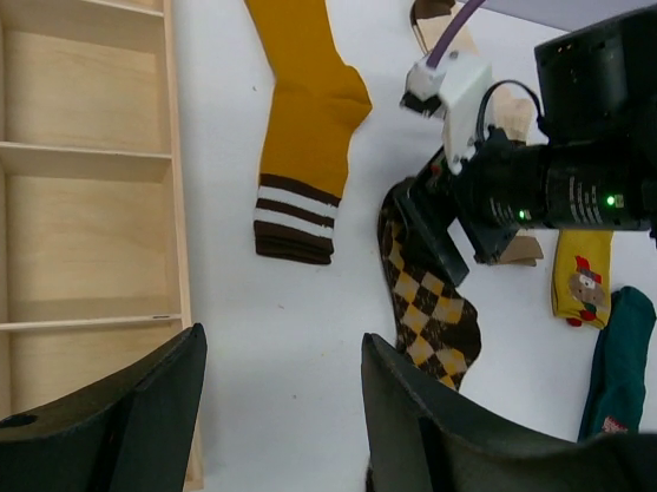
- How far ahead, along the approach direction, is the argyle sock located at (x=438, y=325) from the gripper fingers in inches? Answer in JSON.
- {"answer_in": 6.7}
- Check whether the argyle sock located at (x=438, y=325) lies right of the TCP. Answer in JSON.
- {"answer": true}
